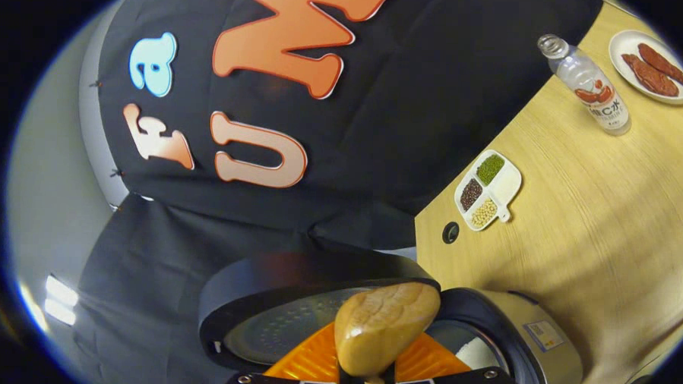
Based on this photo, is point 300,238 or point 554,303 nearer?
point 554,303

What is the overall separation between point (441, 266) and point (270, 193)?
575 mm

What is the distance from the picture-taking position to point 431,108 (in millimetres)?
489

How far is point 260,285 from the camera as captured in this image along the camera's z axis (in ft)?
0.41

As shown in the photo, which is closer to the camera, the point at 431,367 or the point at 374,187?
the point at 431,367

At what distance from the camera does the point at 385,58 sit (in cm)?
41.6

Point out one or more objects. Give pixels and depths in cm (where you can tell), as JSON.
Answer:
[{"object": "plastic bottle", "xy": [589, 84]}, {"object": "wooden spoon", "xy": [384, 327], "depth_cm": 7.8}]

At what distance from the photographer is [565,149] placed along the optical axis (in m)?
0.27

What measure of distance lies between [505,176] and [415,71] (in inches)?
11.75

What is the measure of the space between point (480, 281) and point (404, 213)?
0.45m

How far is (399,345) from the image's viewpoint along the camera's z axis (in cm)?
7.9

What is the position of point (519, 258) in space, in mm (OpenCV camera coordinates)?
(285, 118, 303)

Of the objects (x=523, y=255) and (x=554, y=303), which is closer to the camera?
(x=554, y=303)

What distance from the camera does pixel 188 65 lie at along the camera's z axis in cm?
44.6

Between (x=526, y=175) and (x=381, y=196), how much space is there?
1.489 feet

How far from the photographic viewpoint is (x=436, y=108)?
0.48 m

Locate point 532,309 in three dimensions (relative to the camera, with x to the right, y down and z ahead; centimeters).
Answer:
(20.5, 14.2, 17.4)

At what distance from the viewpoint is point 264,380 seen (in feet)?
0.20
